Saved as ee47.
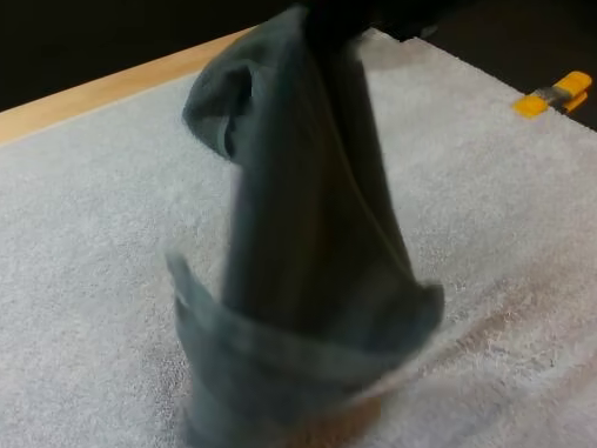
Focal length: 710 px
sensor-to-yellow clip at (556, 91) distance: 788 millimeters.
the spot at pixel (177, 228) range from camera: 498 millimeters.
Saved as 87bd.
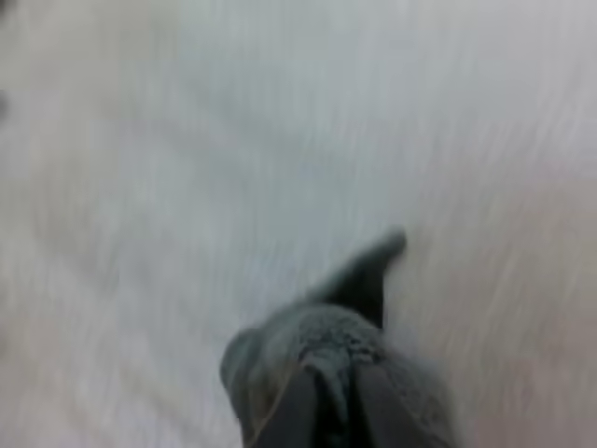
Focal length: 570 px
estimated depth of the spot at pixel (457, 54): 351 millimeters.
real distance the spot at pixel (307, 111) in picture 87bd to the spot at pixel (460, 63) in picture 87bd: 99 millimeters.
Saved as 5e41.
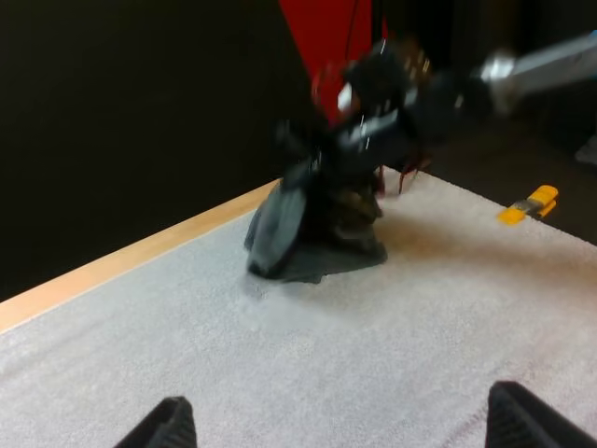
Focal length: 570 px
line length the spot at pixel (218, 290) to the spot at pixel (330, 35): 921 millimeters.
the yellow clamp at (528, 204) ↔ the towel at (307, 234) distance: 357 millimeters.
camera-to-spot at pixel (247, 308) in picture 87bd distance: 367 millimeters.
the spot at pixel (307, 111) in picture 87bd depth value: 373 millimeters.
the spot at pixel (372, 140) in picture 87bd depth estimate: 360 millimeters.
